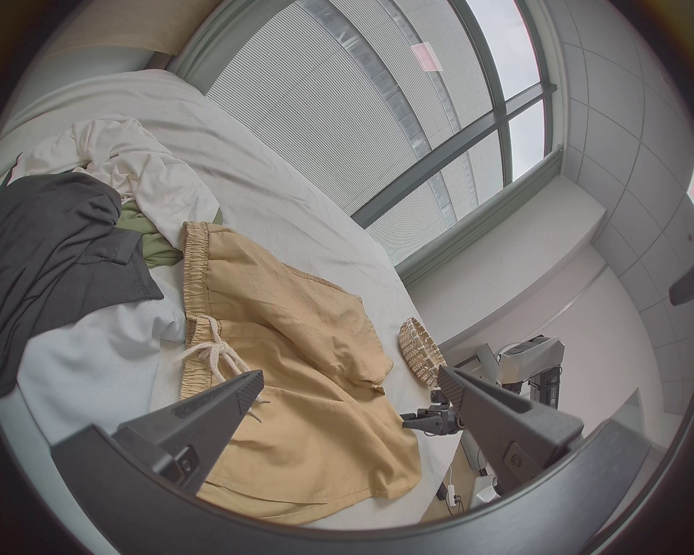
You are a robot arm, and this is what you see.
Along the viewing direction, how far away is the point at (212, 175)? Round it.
13 inches
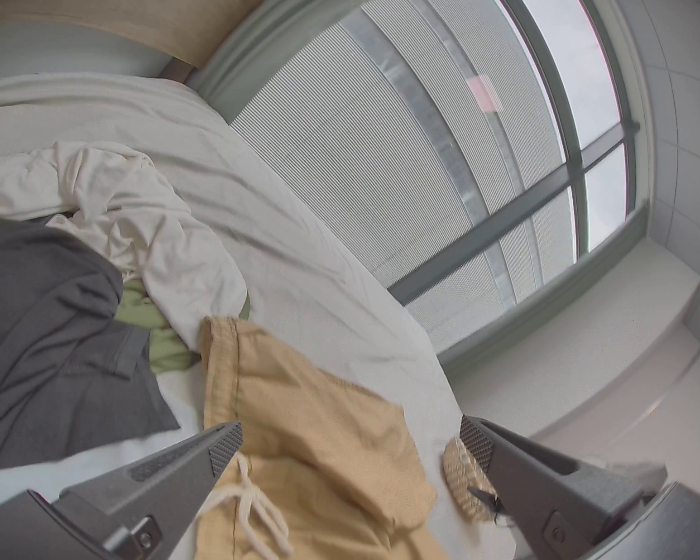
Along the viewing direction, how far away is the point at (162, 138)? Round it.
14 inches
